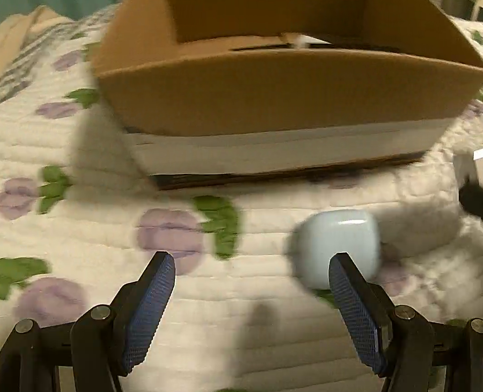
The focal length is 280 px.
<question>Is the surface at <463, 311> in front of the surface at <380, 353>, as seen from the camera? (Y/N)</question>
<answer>N</answer>
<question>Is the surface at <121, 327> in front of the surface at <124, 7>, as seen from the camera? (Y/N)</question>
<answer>Y</answer>
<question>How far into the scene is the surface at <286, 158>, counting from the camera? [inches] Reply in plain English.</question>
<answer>From where the picture was taken, the surface at <286, 158> is about 6.6 inches away.</answer>
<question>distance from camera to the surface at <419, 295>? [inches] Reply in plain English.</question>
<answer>The range from the camera to the surface at <419, 295> is 5.7 inches.</answer>
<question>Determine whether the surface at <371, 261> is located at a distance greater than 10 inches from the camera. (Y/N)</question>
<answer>N</answer>
